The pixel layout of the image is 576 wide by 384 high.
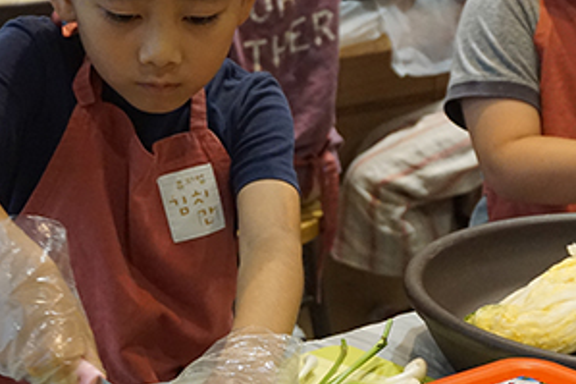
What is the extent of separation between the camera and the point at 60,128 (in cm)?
162

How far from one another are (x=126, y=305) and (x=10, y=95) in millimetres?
316

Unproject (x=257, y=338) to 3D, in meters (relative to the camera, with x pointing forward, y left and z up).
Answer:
(1.32, 0.03, -0.16)

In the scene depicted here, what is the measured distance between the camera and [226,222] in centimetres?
169

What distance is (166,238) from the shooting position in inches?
64.8

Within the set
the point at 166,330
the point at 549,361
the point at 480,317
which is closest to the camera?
the point at 549,361

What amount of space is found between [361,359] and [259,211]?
1.08 ft

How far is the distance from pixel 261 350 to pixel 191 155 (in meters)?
0.43

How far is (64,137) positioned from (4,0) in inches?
45.9

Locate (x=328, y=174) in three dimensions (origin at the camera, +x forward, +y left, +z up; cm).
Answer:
(293, -10, 4)

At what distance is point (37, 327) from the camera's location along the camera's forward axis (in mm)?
1246

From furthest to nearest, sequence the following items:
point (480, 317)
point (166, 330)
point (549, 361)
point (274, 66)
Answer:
point (274, 66), point (166, 330), point (480, 317), point (549, 361)

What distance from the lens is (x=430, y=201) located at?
3309 mm

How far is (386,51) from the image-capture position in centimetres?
333

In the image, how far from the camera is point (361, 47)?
3.30 meters

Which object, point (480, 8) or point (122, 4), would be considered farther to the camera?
point (480, 8)

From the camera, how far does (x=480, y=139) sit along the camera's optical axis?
197 cm

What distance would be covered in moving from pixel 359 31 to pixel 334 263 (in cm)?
65

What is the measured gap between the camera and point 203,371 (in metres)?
1.26

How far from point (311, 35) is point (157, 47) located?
1.56 meters

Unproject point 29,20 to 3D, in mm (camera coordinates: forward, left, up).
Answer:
(1622, 344, 229)

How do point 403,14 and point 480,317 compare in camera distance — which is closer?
point 480,317

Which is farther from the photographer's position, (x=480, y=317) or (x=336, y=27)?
(x=336, y=27)
